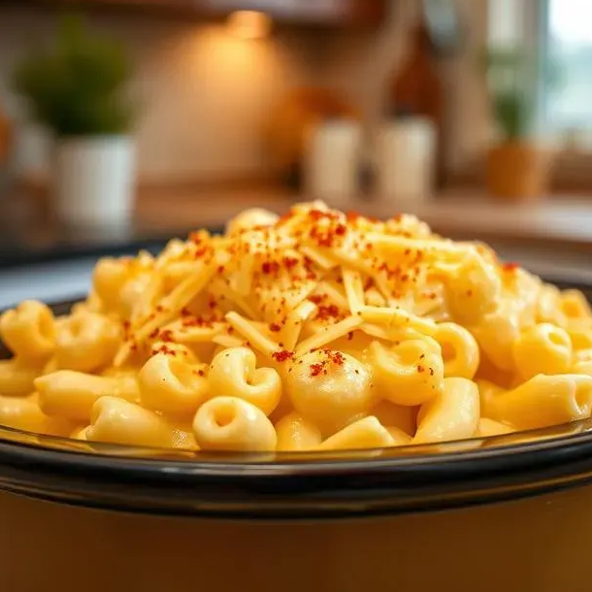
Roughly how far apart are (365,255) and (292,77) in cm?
287

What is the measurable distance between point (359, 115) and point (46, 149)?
3.35 feet

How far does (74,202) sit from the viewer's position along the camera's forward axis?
7.38ft

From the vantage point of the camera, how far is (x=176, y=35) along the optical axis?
2.97 m

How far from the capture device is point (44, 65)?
7.36 ft

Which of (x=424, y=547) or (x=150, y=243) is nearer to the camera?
(x=424, y=547)

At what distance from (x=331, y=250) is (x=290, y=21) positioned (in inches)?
108

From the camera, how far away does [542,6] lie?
300 cm

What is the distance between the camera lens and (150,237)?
2.02 metres

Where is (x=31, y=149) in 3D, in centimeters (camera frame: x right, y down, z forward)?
(-67, -37, 273)

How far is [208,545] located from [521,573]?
0.36 ft

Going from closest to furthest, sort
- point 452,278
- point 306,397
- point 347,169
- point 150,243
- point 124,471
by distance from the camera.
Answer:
point 124,471 → point 306,397 → point 452,278 → point 150,243 → point 347,169

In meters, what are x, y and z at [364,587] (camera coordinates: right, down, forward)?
(0.02, 0.10, 0.36)

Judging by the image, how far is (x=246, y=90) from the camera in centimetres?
319

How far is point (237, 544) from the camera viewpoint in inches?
14.0

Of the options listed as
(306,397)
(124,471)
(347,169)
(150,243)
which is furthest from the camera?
(347,169)

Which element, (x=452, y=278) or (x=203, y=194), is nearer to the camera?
(x=452, y=278)

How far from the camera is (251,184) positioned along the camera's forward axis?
3.20 meters

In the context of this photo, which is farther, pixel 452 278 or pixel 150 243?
pixel 150 243

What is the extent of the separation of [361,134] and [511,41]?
1.79 feet

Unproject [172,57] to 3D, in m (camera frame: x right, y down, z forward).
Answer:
(-0.34, -0.66, 2.97)

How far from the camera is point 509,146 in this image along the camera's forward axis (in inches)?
106

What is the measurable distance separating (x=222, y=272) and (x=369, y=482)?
0.24 metres
